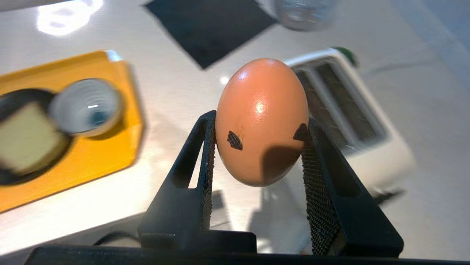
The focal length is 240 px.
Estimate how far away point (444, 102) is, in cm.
52.2
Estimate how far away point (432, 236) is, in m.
0.403
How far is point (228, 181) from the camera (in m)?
0.442
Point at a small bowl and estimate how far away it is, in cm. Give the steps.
Position in the image: (85, 110)
Opposite edges: (61, 129), (113, 88)
Apparent size = √((113 − 61)² + (129 − 88)²) = 66 px
Physical size ≈ 11.9 cm
Distance = focal length × physical size ÷ apparent size = 240 × 11.9 ÷ 66 = 43.3 cm
